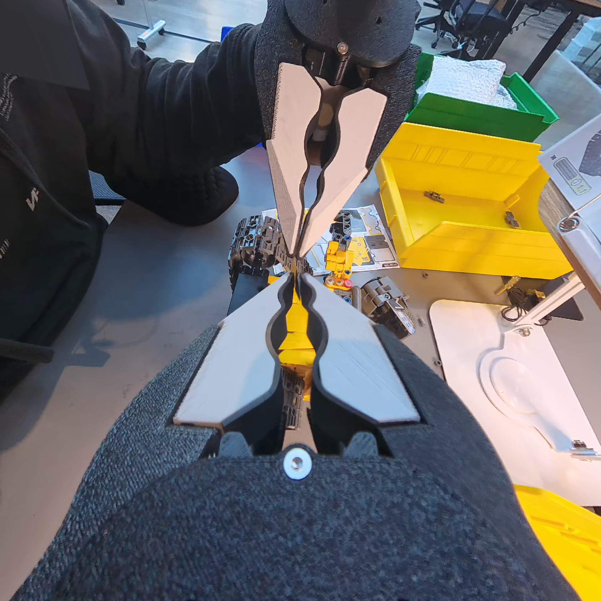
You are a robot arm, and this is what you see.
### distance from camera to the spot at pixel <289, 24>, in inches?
Around 5.3 in.

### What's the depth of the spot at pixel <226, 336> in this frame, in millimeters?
Around 90 mm.

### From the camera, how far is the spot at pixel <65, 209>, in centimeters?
Around 25.5 cm.

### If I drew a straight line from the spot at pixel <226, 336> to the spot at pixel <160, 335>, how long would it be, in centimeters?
Around 22.4 cm.

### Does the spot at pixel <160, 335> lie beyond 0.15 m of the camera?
Yep.

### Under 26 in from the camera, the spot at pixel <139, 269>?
Yep.

